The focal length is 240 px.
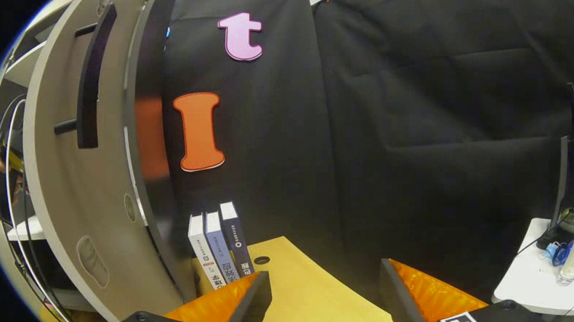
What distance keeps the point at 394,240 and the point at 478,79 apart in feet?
2.29

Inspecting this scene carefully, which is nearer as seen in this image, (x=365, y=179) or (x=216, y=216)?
(x=216, y=216)

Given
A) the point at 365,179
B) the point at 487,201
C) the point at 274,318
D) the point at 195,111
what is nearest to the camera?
the point at 274,318

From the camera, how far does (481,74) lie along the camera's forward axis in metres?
0.45

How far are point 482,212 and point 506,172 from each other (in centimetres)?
15.7

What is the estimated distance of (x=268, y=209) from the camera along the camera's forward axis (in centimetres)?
82.7

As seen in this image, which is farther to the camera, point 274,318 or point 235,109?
point 235,109

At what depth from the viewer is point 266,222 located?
0.82m

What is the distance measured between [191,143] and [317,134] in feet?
1.56

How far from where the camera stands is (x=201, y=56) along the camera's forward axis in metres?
0.74

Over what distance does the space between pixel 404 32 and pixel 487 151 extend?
1.795 feet

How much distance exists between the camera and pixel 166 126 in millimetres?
695

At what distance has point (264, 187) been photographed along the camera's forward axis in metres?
0.82

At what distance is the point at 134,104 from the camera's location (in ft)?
0.87

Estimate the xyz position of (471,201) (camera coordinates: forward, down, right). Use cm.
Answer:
(52.2, 13.4, 55.2)

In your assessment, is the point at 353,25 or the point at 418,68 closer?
the point at 418,68

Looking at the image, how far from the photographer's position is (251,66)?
0.81 metres

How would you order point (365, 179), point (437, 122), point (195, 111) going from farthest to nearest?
1. point (365, 179)
2. point (195, 111)
3. point (437, 122)

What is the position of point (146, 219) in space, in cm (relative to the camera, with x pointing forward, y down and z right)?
(27.8, 9.0, -20.5)

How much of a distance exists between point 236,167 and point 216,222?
0.35 meters

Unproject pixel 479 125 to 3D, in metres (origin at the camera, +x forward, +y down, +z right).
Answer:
(0.491, -0.130, 0.551)

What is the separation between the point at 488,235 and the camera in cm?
47.1

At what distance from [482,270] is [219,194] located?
3.118 feet
